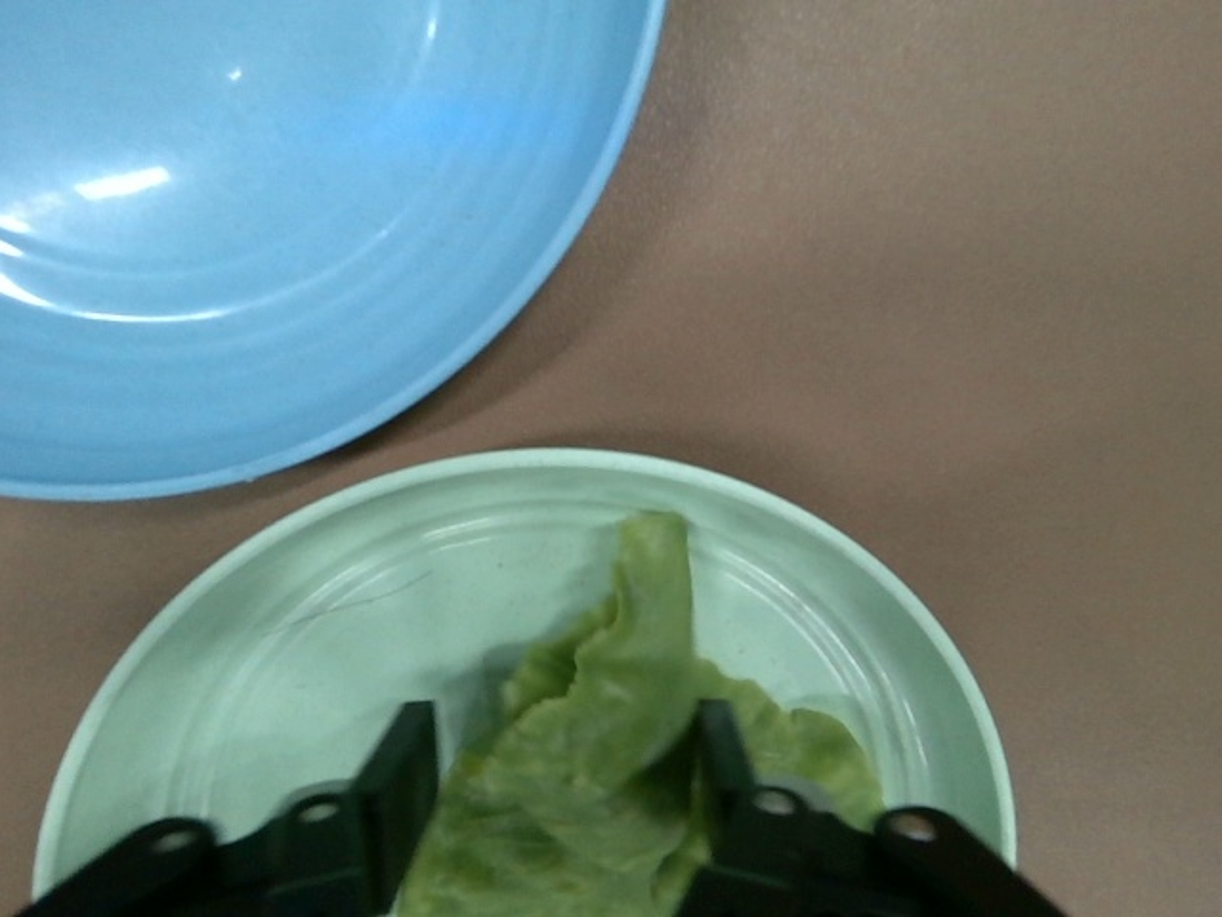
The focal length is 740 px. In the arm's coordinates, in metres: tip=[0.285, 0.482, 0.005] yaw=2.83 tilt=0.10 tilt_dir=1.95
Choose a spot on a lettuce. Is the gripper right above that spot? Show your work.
Lettuce: at (611, 746)
Going straight down, the gripper lands at: (566, 730)
Offset right in the image ≈ 0.009 m
Offset up in the image ≈ 0.006 m, after correcting for the viewing angle (in raw pixels, the point is below the landing spot)
Image right, in the arm's axes = (cos(yaw), sin(yaw)) = (cos(2.83), sin(2.83)) = (-0.952, 0.307)
Image up, in the arm's axes = (-sin(yaw), cos(yaw)) = (-0.307, -0.952)
Move = offset right * image right + offset up * image up = 0.009 * (-0.952, 0.307) + 0.006 * (-0.307, -0.952) = (-0.010, -0.003) m
Goal = tip + move = (0.285, 0.482) + (-0.010, -0.003) = (0.275, 0.479) m
Length of the move = sqrt((-0.010)^2 + (-0.003)^2) = 0.010 m
Lined up (within 0.02 m)? 0.010 < 0.02, so yes
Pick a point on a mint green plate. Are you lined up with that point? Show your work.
Mint green plate: at (306, 650)
Going straight down, the gripper lands at: (566, 730)
Offset right in the image ≈ -0.057 m
Offset up in the image ≈ 0.020 m
Image right, in the arm's axes = (cos(yaw), sin(yaw)) = (cos(2.83), sin(2.83)) = (-0.952, 0.307)
Image up, in the arm's axes = (-sin(yaw), cos(yaw)) = (-0.307, -0.952)
Move = offset right * image right + offset up * image up = -0.057 * (-0.952, 0.307) + 0.020 * (-0.307, -0.952) = (0.048, -0.037) m
Goal = tip + move = (0.285, 0.482) + (0.048, -0.037) = (0.333, 0.445) m
Length of the move = sqrt(0.048^2 + (-0.037)^2) = 0.061 m
Lined up (within 0.02 m)? 0.061 >= 0.02, so no
